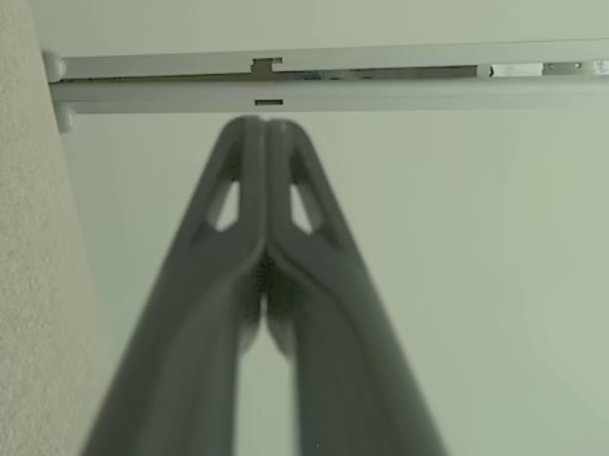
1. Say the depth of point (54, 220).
Around 17.3 in.
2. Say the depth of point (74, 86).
Around 32.6 in.
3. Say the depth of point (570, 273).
Around 38.2 in.
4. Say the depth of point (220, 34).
Around 31.1 in.
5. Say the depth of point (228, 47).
Around 31.5 in.
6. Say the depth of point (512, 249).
Around 37.4 in.
